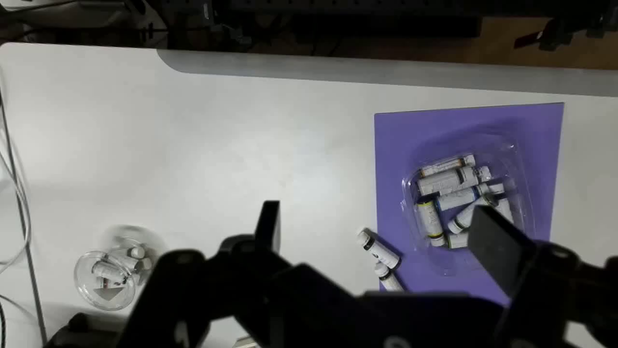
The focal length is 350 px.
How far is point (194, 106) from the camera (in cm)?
58.4
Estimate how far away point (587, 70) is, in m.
0.488
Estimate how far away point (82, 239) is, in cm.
69.3
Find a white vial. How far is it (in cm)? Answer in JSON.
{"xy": [383, 254], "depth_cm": 57.3}
